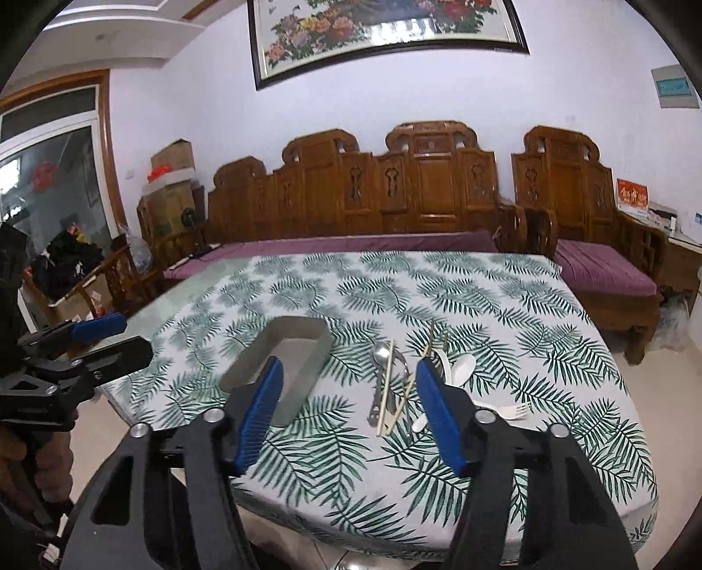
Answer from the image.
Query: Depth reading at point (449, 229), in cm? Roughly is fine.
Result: 138
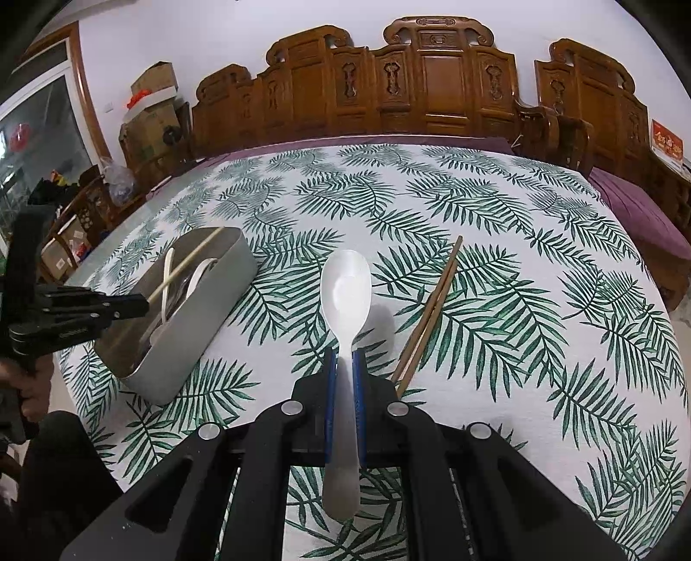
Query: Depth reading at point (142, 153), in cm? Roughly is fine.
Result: 133
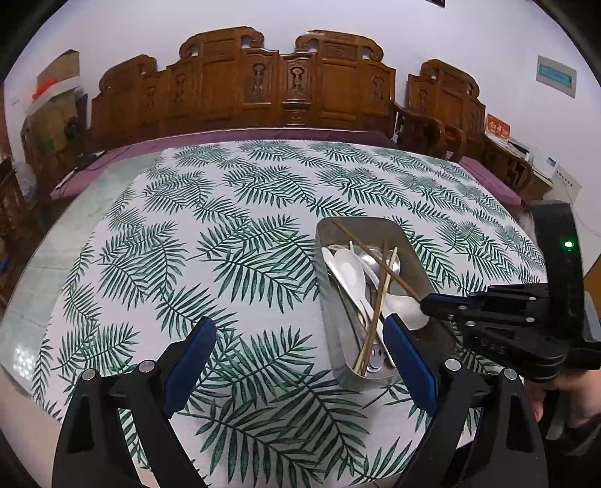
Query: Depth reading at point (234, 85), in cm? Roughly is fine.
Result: 103
